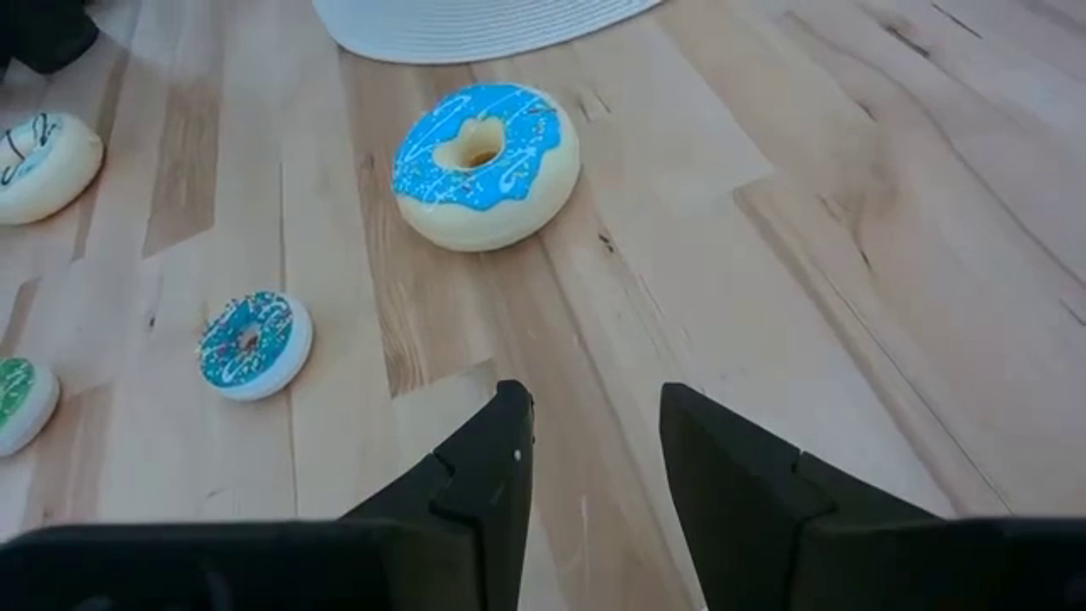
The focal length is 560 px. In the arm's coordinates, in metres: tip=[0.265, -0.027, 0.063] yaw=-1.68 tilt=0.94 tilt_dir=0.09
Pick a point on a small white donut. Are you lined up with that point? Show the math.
Small white donut: at (51, 150)
Where the gripper would land if lowered straight down: (640, 496)
Offset right in the picture ~ -0.340 m
Offset up in the picture ~ 0.219 m
Picture right, in the arm's axes = (cos(yaw), sin(yaw)) = (cos(-1.68), sin(-1.68)) = (-0.109, -0.994)
Picture up, in the arm's axes = (-sin(yaw), cos(yaw)) = (0.994, -0.109)
Move = offset right * picture right + offset up * picture up = -0.340 * (-0.109, -0.994) + 0.219 * (0.994, -0.109) = (0.255, 0.314) m
Target = tip + move = (0.265, -0.027) + (0.255, 0.314) = (0.520, 0.287) m
Distance to move = sqrt(0.255**2 + 0.314**2) = 0.405 m
Lined up (within 0.02 m)? 0.405 >= 0.02, so no
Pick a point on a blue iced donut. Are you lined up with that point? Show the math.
Blue iced donut: at (450, 185)
Where the gripper would land if lowered straight down: (640, 496)
Offset right in the picture ~ -0.062 m
Offset up in the picture ~ 0.116 m
Picture right, in the arm's axes = (cos(yaw), sin(yaw)) = (cos(-1.68), sin(-1.68)) = (-0.109, -0.994)
Picture up, in the arm's axes = (-sin(yaw), cos(yaw)) = (0.994, -0.109)
Move = offset right * picture right + offset up * picture up = -0.062 * (-0.109, -0.994) + 0.116 * (0.994, -0.109) = (0.122, 0.049) m
Target = tip + move = (0.265, -0.027) + (0.122, 0.049) = (0.387, 0.022) m
Distance to move = sqrt(0.122**2 + 0.049**2) = 0.131 m
Lined up (within 0.02 m)? 0.131 >= 0.02, so no
